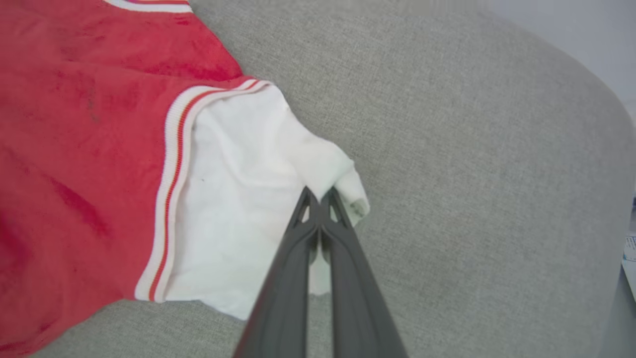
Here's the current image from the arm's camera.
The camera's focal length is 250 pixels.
Check whether the distance from the camera to the point at <370, 174> is below 29 cm. Write 1 for yes and 0 for no.
Answer:
1
Which object has the greater depth, the point at <245, 196> or the point at <454, 187>?
Answer:
point at <454, 187>
Tell me how far into the scene the point at <245, 45> sits, measured from the camera. (Unit: centimetres) Roughly is fine.
Answer:
17
